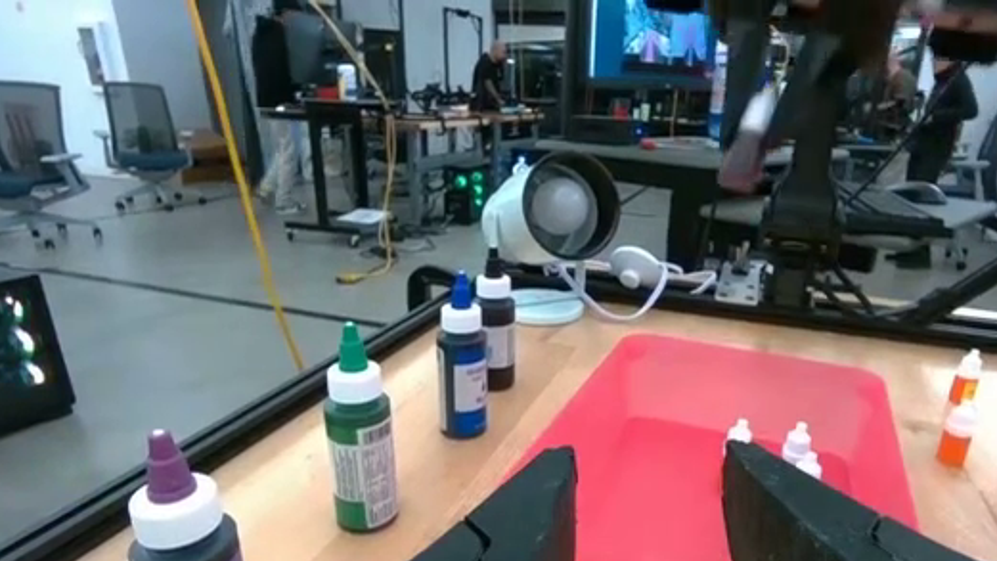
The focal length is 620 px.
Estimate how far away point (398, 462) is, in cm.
41.5
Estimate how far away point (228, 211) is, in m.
4.625
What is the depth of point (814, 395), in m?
0.439
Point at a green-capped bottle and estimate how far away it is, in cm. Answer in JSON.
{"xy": [358, 403], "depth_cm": 31.9}
